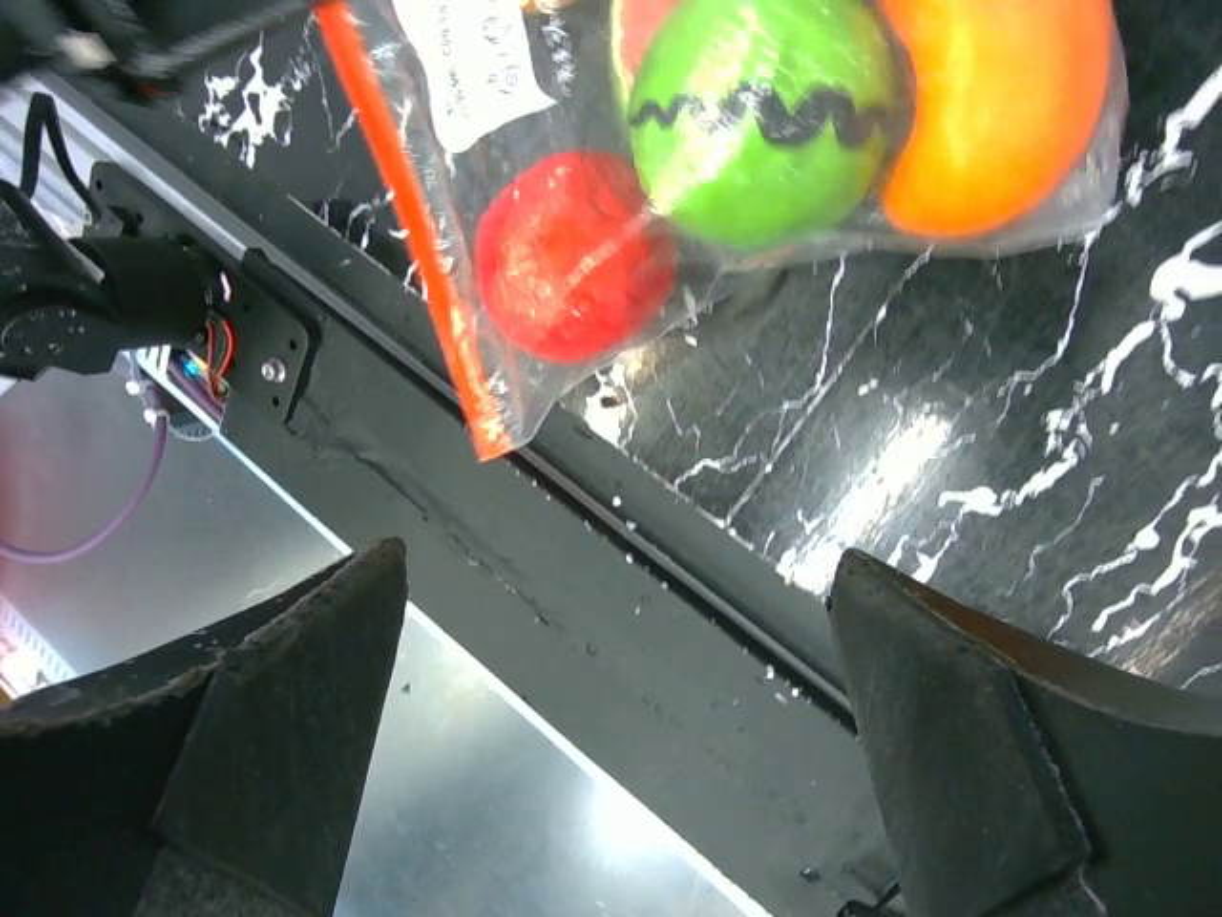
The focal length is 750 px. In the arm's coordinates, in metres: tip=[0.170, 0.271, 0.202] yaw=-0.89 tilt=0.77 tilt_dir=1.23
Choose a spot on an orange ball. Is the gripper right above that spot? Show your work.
Orange ball: at (993, 98)
Where the gripper would land: (819, 417)
Gap right in the picture: about 0.058 m
Gap up in the picture: about 0.102 m
Picture right, in the arm's axes = (cos(yaw), sin(yaw)) = (cos(-0.89), sin(-0.89)) = (0.629, -0.777)
Picture up, in the arm's axes = (-sin(yaw), cos(yaw)) = (0.777, 0.629)
Move = gap right * picture right + gap up * picture up = 0.058 * (0.629, -0.777) + 0.102 * (0.777, 0.629) = (0.116, 0.019) m
Target = tip + move = (0.170, 0.271) + (0.116, 0.019) = (0.286, 0.290) m
Length of the move = sqrt(0.116^2 + 0.019^2) = 0.118 m
Lined up (within 0.02 m)? 0.118 >= 0.02, so no
